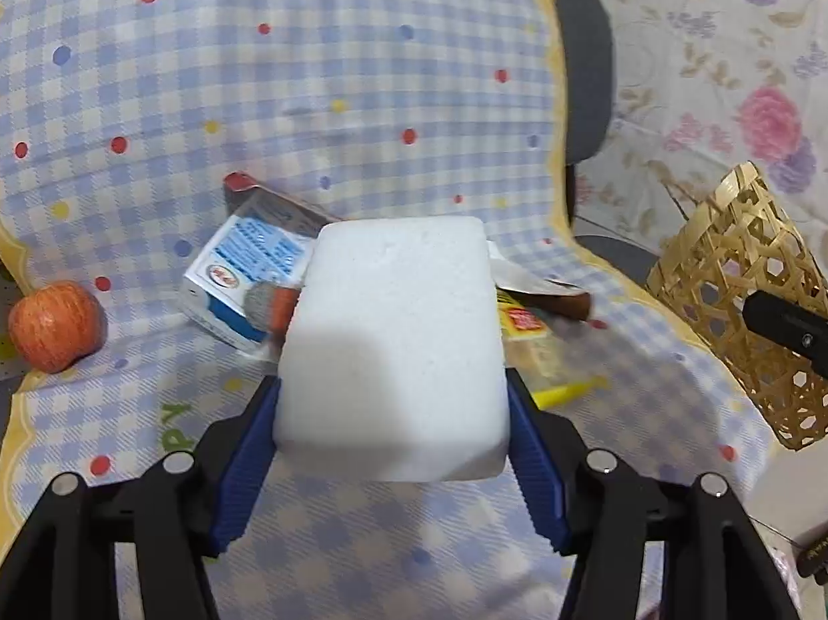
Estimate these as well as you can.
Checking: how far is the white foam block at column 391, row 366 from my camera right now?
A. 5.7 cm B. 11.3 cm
B. 11.3 cm
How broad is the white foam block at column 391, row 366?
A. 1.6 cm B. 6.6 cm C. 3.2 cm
B. 6.6 cm
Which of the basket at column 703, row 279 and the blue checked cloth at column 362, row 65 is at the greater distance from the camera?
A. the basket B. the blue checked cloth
B. the blue checked cloth
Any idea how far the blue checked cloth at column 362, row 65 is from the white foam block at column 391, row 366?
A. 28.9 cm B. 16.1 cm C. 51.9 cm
A. 28.9 cm
